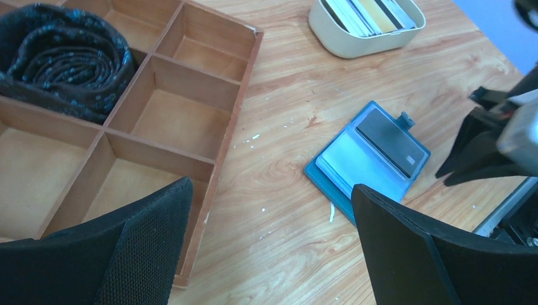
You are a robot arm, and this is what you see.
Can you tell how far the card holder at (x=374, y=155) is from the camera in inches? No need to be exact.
12 in
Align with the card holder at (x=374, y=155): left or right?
right
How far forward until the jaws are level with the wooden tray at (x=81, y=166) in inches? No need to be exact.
1 in
